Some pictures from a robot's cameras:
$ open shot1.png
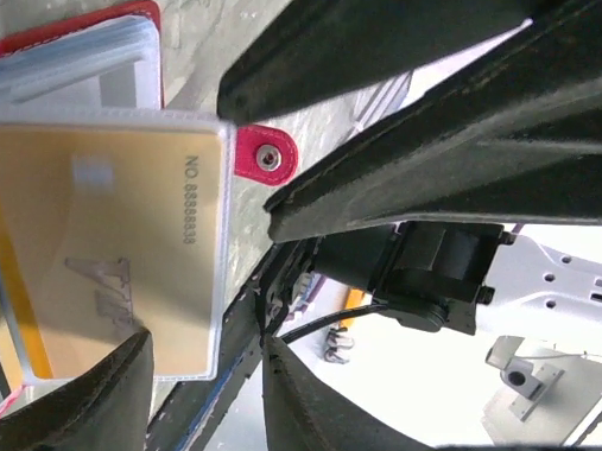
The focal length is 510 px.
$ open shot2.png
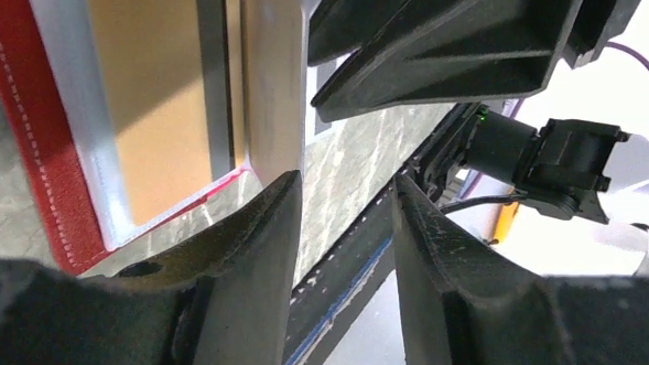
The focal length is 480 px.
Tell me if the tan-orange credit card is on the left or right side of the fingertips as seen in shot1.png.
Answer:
left
